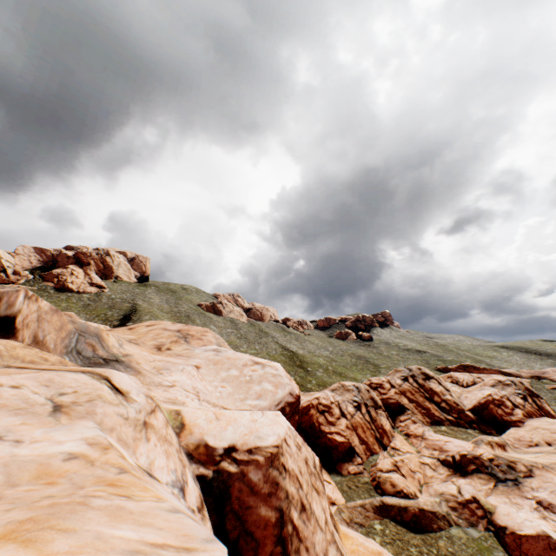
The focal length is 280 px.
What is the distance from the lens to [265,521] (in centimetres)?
890

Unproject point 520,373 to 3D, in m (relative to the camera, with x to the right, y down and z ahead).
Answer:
(58.08, 22.76, 66.50)

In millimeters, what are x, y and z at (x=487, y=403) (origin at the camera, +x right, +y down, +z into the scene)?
(32711, 19572, 43344)

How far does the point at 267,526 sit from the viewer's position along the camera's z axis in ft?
29.0

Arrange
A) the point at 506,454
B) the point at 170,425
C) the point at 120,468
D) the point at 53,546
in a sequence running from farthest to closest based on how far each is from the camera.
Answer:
the point at 506,454
the point at 170,425
the point at 120,468
the point at 53,546

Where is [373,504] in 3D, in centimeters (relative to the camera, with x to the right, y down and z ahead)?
(879, 2091, 2569)

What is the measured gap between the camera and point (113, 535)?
8.02 feet

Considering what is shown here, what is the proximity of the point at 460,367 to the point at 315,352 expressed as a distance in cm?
3531

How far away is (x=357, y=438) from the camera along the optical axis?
33.9 metres

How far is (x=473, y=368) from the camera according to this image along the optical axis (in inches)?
2623

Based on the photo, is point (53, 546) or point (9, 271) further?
point (9, 271)

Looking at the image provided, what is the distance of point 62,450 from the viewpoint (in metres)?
4.58

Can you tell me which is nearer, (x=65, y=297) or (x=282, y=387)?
(x=282, y=387)

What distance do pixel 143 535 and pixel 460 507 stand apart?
34622mm

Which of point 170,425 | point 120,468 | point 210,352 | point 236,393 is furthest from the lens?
point 210,352

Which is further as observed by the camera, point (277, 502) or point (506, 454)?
point (506, 454)

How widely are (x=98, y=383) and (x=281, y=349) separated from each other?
66.7 metres

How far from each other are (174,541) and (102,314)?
256 feet

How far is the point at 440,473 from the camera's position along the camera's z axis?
3078cm

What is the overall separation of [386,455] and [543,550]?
48.4 feet

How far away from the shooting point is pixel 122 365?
47.3ft

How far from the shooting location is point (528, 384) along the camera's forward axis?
60531 millimetres

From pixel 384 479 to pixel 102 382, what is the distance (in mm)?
31869
